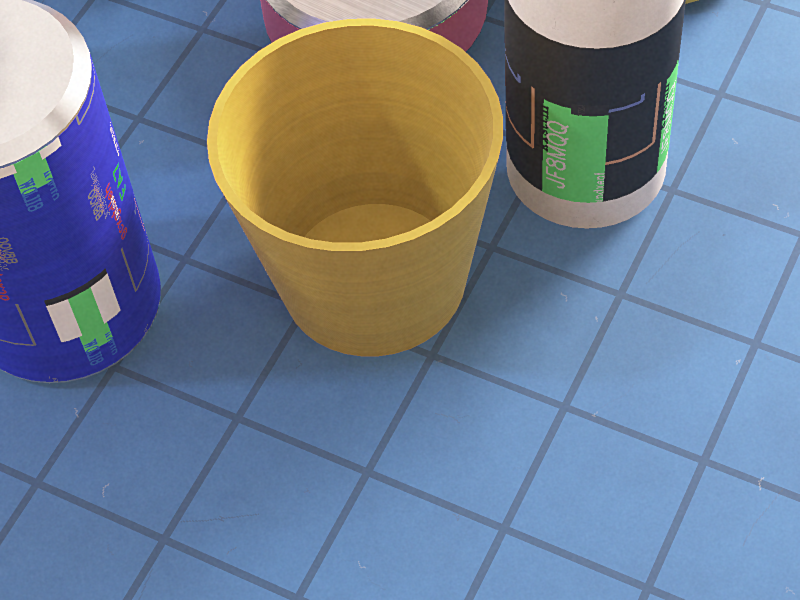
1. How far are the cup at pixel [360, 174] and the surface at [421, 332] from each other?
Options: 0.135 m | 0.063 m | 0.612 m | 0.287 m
0.063 m
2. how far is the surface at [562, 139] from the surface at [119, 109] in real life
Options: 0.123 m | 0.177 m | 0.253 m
0.177 m
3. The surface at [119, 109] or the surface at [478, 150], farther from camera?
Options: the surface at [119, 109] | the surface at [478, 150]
the surface at [119, 109]
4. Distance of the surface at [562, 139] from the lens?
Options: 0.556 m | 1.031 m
0.556 m
